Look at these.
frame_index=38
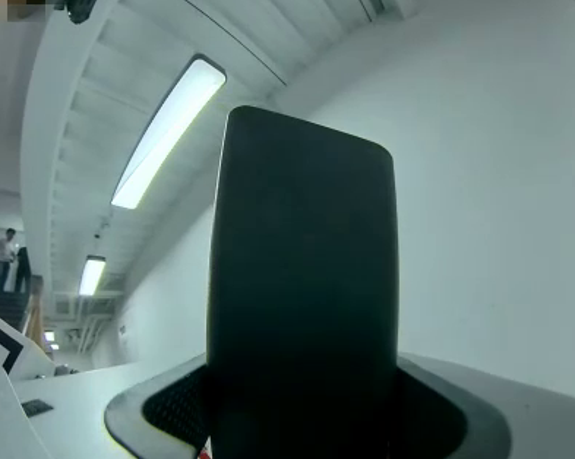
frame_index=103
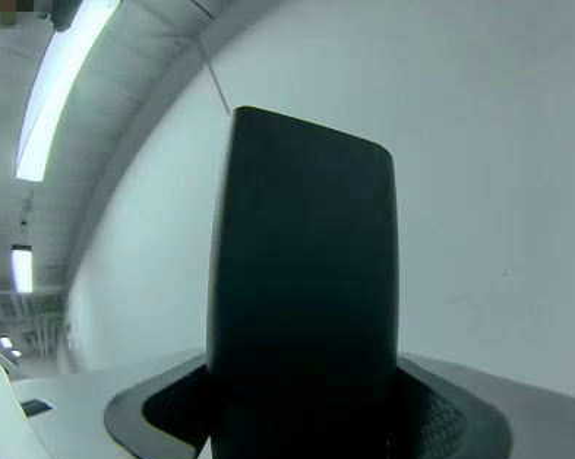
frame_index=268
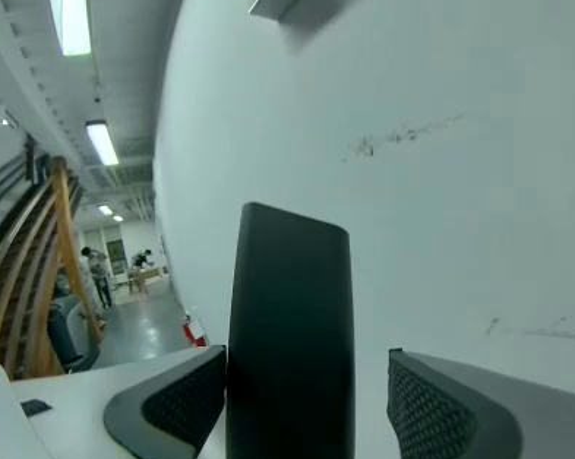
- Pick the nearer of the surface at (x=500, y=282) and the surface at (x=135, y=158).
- the surface at (x=500, y=282)
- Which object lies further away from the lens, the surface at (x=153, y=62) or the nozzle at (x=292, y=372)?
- the surface at (x=153, y=62)
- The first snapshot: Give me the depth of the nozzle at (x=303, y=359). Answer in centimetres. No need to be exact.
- approximately 8 cm
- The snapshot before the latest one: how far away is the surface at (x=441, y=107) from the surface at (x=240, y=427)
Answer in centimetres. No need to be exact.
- approximately 63 cm
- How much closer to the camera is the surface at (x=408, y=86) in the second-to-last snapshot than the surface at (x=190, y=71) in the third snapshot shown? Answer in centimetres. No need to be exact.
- 22 cm
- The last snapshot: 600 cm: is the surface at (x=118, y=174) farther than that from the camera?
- no
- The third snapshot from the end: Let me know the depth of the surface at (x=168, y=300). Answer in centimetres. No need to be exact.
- approximately 191 cm
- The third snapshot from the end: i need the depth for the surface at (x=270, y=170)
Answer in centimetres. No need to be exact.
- approximately 9 cm
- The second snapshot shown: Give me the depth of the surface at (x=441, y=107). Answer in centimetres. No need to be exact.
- approximately 41 cm
